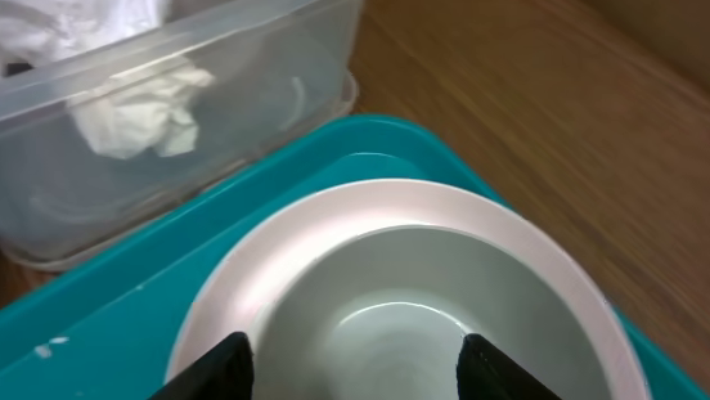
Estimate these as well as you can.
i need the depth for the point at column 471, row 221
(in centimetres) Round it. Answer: The camera sees the point at column 471, row 221 at a depth of 21 centimetres.
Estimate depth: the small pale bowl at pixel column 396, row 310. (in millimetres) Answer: The small pale bowl at pixel column 396, row 310 appears at a camera distance of 190 millimetres.
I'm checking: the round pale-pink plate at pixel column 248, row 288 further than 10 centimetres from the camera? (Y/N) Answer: Y
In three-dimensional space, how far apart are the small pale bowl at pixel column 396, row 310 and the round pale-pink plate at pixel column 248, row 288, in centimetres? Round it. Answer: The distance from the small pale bowl at pixel column 396, row 310 to the round pale-pink plate at pixel column 248, row 288 is 7 centimetres.
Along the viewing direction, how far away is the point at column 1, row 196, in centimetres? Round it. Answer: The range from the camera to the point at column 1, row 196 is 15 centimetres.
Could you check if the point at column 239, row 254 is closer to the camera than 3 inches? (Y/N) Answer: N
